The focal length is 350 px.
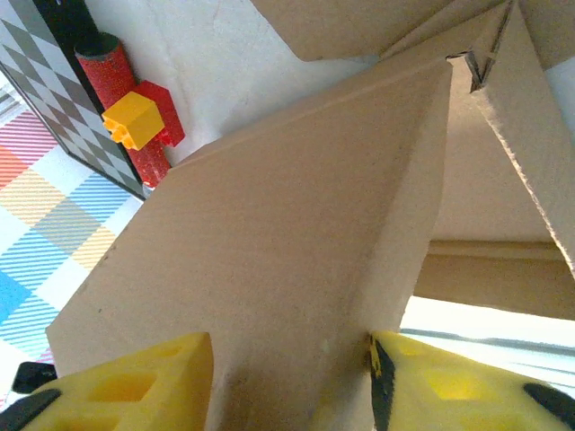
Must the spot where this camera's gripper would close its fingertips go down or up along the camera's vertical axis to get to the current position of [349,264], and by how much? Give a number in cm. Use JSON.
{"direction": "up", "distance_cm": 2.2}

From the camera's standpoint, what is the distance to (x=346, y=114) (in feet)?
0.499

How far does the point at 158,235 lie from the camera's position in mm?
215

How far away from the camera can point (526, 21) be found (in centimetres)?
14.2

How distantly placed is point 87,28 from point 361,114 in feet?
0.974

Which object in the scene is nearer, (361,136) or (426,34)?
(361,136)

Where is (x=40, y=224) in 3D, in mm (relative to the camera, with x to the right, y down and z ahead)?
(-475, 16, 684)

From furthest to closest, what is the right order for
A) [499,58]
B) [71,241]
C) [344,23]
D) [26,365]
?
[71,241], [26,365], [344,23], [499,58]

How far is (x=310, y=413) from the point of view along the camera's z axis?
7.6cm

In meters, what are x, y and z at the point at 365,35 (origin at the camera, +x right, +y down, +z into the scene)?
(0.043, -0.095, 0.184)

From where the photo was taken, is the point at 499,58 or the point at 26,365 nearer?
the point at 499,58

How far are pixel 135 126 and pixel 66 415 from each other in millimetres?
306

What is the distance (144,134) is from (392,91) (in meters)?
0.265

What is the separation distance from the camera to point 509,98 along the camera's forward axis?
0.430 feet

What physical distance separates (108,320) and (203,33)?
20.2 cm

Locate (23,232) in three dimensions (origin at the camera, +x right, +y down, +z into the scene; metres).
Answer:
(-0.497, 0.029, 0.669)

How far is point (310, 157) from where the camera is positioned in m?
0.148

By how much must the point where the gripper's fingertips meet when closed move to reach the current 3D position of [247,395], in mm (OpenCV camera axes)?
(-11, 11, -3)

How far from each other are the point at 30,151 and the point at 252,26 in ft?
2.228

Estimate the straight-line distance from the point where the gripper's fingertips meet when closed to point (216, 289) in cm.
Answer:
4.7

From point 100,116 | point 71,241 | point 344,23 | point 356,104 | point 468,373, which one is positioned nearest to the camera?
point 468,373

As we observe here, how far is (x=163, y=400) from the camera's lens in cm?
6.1

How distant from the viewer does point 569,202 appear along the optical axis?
165 mm

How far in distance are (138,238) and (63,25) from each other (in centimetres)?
20.4

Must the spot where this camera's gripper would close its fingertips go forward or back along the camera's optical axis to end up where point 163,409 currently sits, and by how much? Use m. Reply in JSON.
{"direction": "back", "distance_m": 0.035}

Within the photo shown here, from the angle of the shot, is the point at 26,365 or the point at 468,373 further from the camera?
the point at 26,365

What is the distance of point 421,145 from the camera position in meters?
0.115
